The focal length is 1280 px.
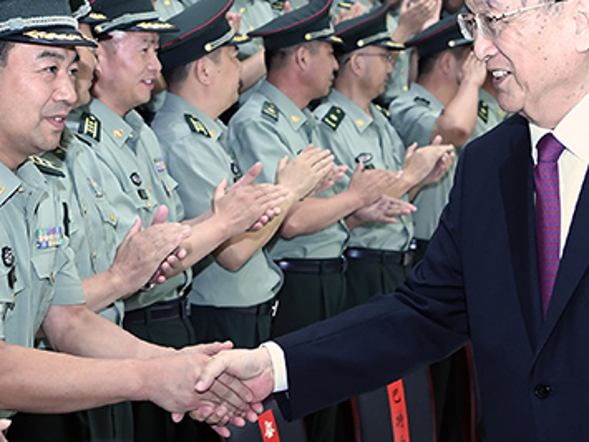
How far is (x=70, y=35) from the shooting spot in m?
2.46

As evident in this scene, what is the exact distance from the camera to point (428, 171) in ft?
13.9

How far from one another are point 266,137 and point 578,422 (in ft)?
7.72

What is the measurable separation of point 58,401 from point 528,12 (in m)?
1.07

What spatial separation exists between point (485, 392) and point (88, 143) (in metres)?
1.57

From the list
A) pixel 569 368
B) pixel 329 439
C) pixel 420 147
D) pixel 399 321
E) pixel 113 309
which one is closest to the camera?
pixel 569 368

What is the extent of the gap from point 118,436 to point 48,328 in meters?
0.32

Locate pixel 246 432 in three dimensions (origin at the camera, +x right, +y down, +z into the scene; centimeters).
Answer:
(-10, 44, 268)

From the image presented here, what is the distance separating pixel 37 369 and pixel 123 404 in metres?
0.65

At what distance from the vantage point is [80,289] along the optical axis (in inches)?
107

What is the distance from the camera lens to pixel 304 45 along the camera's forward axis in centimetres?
422

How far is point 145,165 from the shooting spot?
11.3ft

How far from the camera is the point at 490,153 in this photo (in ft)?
6.82

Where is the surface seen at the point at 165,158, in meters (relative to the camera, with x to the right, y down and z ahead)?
(-0.38, -0.18, 3.73)

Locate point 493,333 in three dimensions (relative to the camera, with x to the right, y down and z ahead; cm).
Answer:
(30, 17, 197)

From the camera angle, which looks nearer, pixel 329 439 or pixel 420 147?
pixel 329 439

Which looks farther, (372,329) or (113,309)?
(113,309)

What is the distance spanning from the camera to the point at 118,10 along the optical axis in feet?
11.1

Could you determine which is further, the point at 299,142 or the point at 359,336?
the point at 299,142

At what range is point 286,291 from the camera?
412cm

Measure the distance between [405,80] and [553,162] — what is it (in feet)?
12.2

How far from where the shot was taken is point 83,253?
3.03m

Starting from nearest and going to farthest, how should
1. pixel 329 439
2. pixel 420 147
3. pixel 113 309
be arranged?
1. pixel 113 309
2. pixel 329 439
3. pixel 420 147
